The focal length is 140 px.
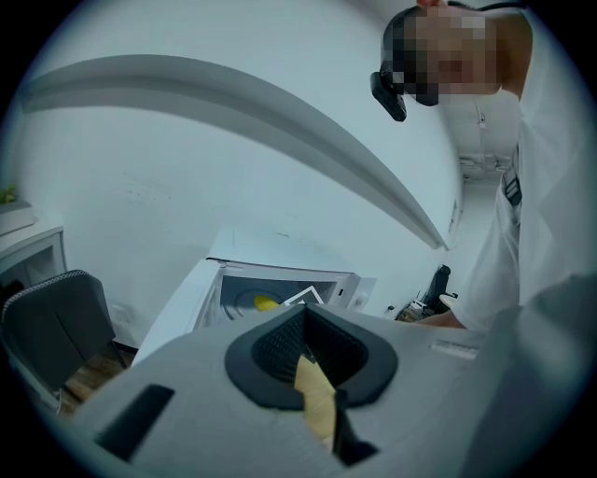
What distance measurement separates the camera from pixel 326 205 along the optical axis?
0.728m

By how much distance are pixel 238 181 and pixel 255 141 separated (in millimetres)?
186

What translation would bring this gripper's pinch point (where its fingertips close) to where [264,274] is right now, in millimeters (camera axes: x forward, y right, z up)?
(151, -78, -17)

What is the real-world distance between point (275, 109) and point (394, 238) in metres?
1.256

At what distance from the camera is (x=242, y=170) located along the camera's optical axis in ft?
1.701

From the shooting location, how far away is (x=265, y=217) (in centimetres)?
60.5

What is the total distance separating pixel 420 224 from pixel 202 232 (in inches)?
76.89

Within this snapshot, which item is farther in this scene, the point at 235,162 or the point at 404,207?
the point at 404,207

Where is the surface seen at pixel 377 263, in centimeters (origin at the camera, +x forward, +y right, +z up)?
(107.6, 63.5, -22.0)

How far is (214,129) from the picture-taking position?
42.4cm

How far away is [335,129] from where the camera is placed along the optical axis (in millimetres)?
511

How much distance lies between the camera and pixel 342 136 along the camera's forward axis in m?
0.547

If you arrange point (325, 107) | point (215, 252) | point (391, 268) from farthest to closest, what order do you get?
point (391, 268) → point (325, 107) → point (215, 252)

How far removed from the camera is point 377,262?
1.073 meters

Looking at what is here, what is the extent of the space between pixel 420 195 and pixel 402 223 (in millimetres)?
307

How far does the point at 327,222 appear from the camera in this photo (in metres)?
0.756

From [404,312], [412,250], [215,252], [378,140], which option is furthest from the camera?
[404,312]

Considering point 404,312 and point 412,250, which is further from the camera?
point 404,312

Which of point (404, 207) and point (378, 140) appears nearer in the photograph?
point (378, 140)

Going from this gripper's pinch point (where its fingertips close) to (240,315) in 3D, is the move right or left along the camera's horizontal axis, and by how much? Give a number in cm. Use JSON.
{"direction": "left", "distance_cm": 18.5}

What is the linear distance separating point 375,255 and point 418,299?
2.122 m

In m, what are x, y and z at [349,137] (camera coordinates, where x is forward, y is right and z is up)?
(0.534, 0.217, 0.446)

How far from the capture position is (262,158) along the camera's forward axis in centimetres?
53.8

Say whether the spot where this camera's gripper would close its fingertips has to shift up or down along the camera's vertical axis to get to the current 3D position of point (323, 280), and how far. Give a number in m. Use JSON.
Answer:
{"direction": "down", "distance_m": 0.054}

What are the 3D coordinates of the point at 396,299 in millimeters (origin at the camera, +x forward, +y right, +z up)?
(1525, 1238, -800)

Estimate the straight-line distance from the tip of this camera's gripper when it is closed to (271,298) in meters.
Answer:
0.429

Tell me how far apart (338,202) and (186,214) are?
2.387 ft
